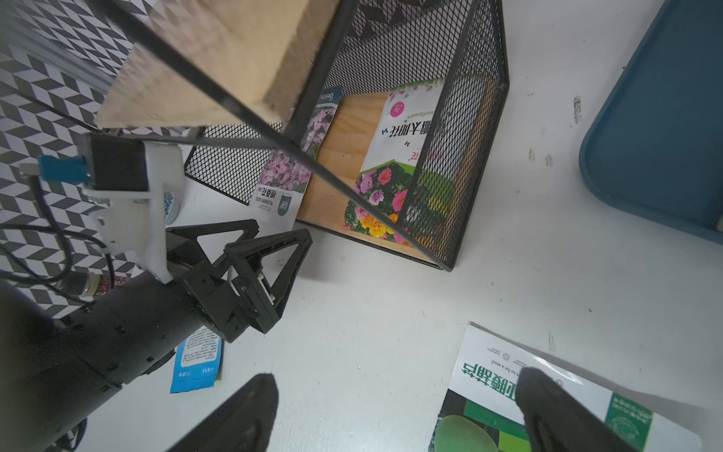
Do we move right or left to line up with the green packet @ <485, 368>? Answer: Right, I think.
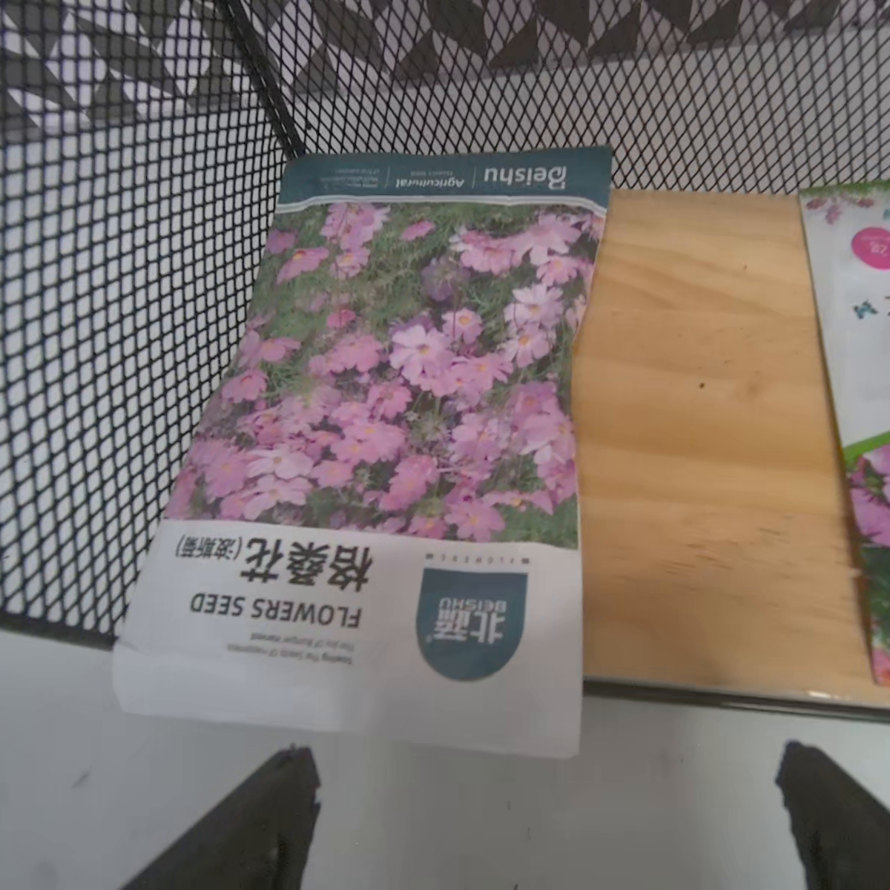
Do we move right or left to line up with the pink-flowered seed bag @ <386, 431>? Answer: Left, I think.
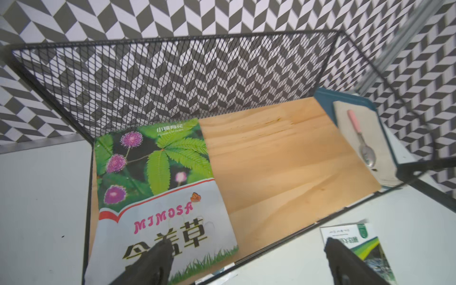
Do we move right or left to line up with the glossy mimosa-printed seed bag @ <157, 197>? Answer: Left, I think.
